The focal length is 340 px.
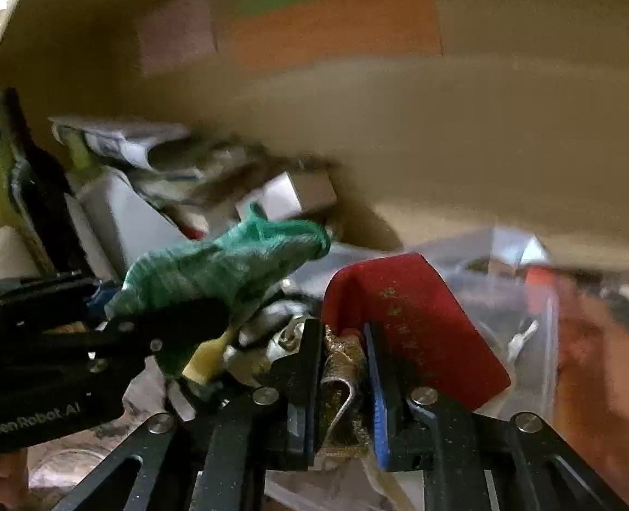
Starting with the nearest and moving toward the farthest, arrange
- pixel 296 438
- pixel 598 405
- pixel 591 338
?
pixel 296 438
pixel 598 405
pixel 591 338

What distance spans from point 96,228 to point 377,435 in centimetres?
33.9

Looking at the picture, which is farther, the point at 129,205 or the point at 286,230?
the point at 129,205

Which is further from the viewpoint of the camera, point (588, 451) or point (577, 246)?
point (577, 246)

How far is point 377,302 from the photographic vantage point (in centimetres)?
13.9

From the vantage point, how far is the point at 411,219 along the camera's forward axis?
1.069ft

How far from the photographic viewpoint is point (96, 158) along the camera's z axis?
12.05 inches

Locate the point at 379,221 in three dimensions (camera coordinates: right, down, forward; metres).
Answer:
(0.067, -0.035, 0.345)

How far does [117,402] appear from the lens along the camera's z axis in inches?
3.29

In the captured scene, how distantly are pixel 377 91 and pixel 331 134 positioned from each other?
0.215 feet

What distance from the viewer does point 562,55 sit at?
0.557 ft

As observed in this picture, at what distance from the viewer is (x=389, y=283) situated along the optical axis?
14.2 centimetres

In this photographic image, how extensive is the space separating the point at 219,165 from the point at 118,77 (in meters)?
0.299

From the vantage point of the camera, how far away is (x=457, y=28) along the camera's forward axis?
203mm

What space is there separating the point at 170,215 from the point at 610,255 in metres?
0.432

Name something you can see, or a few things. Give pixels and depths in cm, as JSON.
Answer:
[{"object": "red pouch", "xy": [415, 318], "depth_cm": 13.3}]

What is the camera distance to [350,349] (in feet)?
0.351

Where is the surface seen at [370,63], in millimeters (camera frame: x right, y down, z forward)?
(46, -165, 255)
